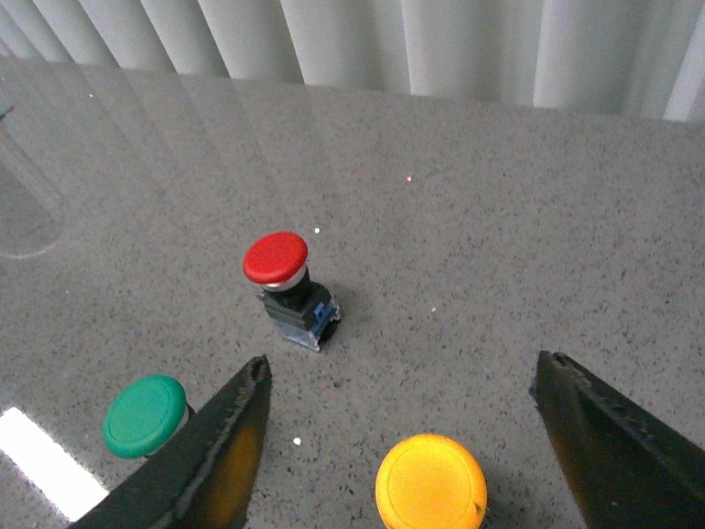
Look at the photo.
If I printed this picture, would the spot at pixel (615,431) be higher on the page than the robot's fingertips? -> nope
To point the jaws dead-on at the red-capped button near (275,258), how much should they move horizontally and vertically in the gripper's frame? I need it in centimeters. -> left by 5 centimeters and down by 5 centimeters
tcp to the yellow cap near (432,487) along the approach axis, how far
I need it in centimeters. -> 2 centimeters
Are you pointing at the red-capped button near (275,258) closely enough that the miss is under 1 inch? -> nope
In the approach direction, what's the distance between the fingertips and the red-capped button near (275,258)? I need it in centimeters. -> 15 centimeters
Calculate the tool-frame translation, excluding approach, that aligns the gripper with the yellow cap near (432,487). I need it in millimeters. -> right by 20 millimeters and down by 74 millimeters
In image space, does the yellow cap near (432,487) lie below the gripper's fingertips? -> yep
